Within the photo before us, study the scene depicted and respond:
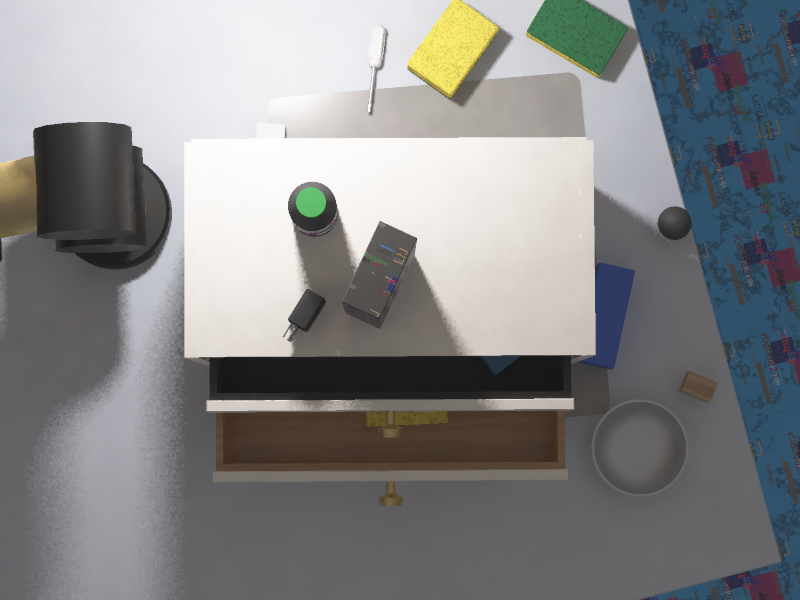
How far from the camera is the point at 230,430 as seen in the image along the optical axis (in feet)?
7.814

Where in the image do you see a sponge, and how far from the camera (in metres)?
(452, 48), 2.478 metres

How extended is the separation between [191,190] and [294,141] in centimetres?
12.0

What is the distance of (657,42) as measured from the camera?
319.3cm

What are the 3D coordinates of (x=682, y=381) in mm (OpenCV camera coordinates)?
(334, 96, 2491)

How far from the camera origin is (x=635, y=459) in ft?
8.145

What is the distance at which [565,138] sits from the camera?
223.4cm

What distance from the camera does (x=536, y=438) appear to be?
7.820ft

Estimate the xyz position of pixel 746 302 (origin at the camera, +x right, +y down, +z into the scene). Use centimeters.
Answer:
(52.1, 0.4, 316.9)

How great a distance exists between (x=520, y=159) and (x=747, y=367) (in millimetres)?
1041

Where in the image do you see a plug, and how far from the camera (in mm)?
(305, 313), 2184 mm

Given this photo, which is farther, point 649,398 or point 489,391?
point 649,398

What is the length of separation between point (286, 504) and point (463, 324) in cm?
39.2

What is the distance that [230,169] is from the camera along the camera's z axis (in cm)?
223.0

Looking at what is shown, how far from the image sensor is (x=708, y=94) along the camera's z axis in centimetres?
318.8

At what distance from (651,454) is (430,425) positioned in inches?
11.13

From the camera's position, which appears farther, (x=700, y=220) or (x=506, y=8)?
(x=700, y=220)

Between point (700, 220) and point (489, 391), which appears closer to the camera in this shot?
point (489, 391)

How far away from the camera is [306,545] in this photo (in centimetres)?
247.8
